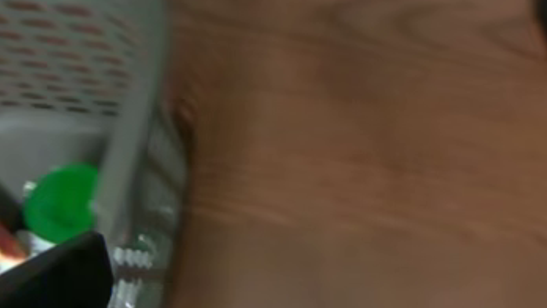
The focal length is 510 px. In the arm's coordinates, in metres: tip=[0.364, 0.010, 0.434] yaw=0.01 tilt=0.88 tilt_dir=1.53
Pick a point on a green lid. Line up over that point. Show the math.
Green lid: at (57, 206)
Going straight down, the gripper lands at: (317, 300)
Error right in the image ≈ -0.216 m
Error up in the image ≈ 0.065 m
Image right, in the arm's axes = (cos(yaw), sin(yaw)) = (cos(0.01), sin(0.01)) = (1.000, 0.010)
Image up, in the arm's axes = (-sin(yaw), cos(yaw)) = (-0.010, 1.000)
Move = error right · image right + error up · image up = -0.216 · (1.000, 0.010) + 0.065 · (-0.010, 1.000) = (-0.217, 0.063) m
Goal = tip + move = (0.364, 0.010) + (-0.217, 0.063) = (0.147, 0.073) m
Distance to move = √((-0.217)² + 0.063²) = 0.226 m
Lined up before moving (within 0.02 m)? 0.226 ≥ 0.02, so no
